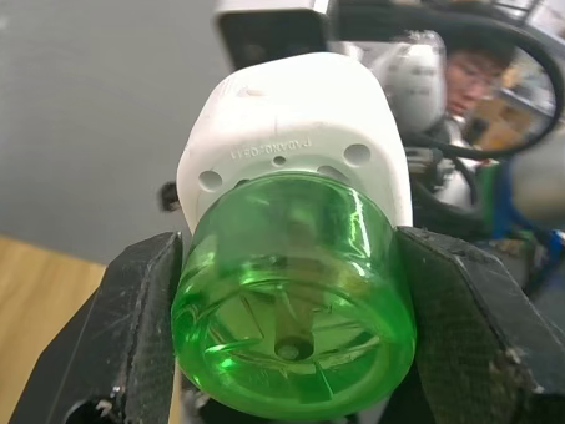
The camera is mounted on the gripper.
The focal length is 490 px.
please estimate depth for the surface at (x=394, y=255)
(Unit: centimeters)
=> ~9.4cm
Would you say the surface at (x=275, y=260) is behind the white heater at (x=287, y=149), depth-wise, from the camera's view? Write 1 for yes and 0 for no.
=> 0
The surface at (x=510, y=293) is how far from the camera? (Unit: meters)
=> ~0.071m
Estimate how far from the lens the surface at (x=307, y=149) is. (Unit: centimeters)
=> ~10.5cm
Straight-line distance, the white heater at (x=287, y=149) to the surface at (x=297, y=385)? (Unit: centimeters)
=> ~4.8cm
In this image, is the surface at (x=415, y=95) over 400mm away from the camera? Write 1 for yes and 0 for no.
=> 0
